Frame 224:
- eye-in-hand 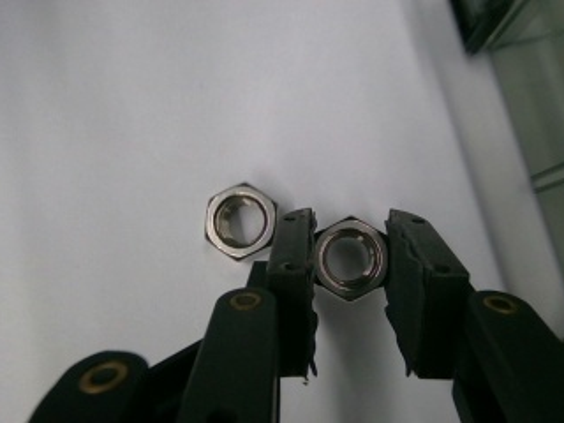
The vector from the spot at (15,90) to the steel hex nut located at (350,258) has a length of 5 inches.
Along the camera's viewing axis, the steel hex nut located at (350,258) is 5 inches out.
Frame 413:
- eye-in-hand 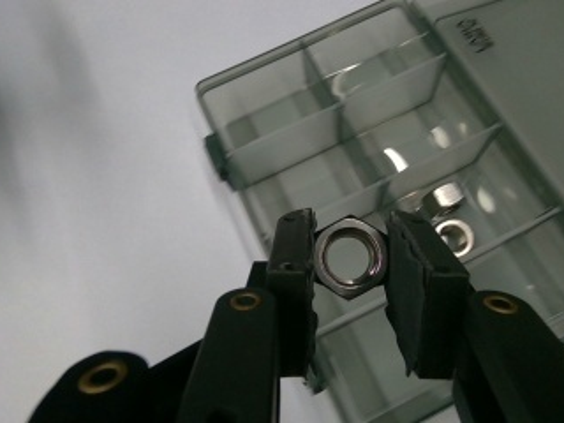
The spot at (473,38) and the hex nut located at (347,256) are 6 inches apart.
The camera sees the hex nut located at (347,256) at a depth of 8 inches.
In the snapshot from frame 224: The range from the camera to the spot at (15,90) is 5 inches.
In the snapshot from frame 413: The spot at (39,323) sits 9 inches from the camera.
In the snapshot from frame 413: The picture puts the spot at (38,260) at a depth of 10 inches.
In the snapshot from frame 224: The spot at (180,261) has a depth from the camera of 5 inches.
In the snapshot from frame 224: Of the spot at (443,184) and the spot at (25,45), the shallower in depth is the spot at (443,184).
